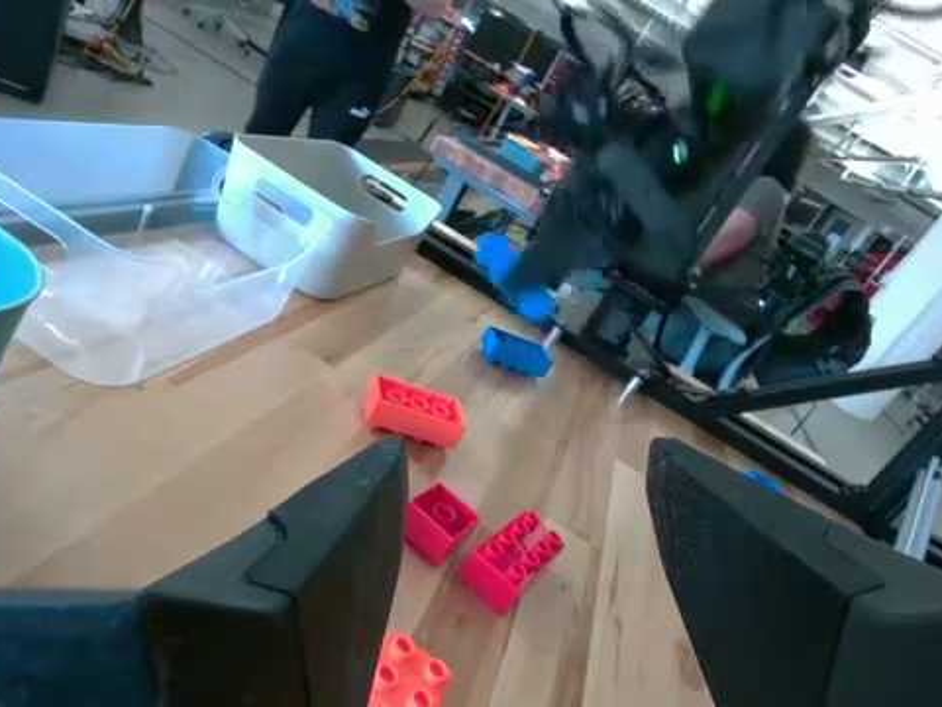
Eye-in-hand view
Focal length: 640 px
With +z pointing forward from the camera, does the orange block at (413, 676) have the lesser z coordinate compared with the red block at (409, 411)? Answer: yes
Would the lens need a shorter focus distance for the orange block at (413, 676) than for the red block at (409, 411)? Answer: yes
